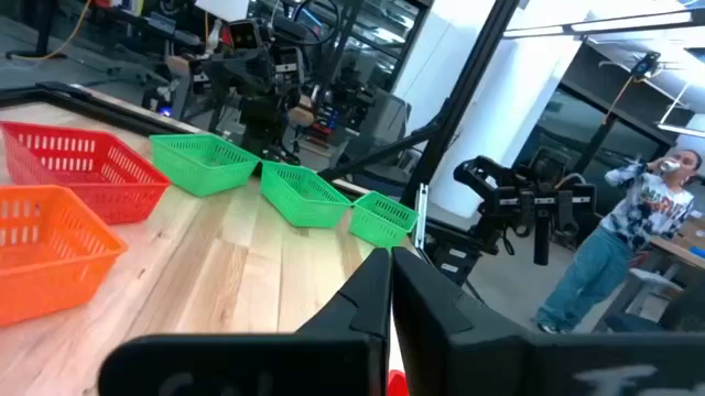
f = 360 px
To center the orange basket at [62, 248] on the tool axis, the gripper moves 271 millimeters to the left and 90 millimeters down.
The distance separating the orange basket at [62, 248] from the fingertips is 339 millimeters.
